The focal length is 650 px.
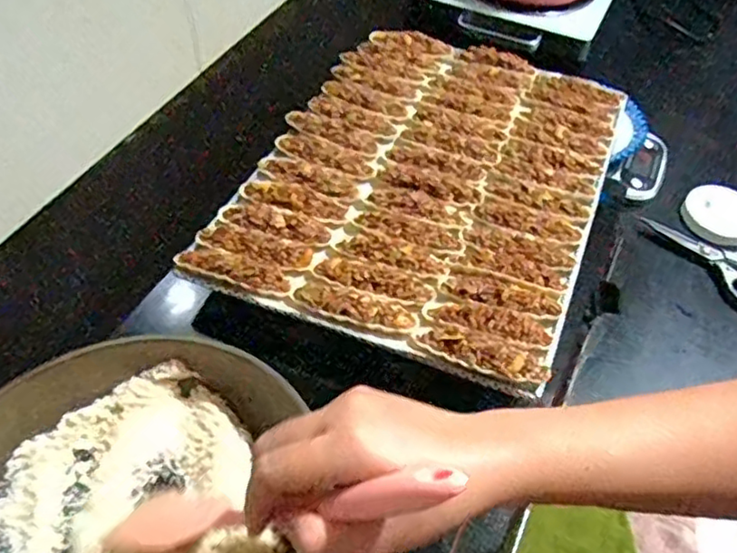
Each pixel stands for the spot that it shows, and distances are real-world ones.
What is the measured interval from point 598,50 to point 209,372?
1259mm

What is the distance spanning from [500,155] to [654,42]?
940 mm

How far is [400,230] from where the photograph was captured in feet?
1.904

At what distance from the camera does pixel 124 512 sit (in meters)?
0.434

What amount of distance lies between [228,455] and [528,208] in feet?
1.134

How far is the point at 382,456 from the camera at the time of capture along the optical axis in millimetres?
295

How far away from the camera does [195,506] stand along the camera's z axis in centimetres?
41.7

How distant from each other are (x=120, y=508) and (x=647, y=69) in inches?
60.49

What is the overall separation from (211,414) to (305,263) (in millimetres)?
157

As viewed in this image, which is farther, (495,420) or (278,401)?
(278,401)

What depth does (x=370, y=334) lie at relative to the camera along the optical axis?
0.514 m

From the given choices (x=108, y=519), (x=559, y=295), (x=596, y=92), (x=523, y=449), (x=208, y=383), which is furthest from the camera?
(x=596, y=92)

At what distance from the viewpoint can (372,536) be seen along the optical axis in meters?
0.301

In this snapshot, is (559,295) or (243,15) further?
(243,15)

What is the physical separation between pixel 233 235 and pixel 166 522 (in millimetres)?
251

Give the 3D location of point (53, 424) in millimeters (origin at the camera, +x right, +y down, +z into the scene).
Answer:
(-217, 103, 463)

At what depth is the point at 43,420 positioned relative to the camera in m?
0.459

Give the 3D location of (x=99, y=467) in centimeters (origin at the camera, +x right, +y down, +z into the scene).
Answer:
(-18.1, 12.9, 44.8)

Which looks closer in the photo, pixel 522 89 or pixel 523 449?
pixel 523 449

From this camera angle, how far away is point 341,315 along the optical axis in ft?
1.698

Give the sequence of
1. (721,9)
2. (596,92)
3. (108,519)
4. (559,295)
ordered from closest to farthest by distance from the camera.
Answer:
(108,519), (559,295), (596,92), (721,9)

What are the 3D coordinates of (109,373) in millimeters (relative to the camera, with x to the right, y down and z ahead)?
(-183, 68, 471)

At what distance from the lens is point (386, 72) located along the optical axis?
2.470 feet
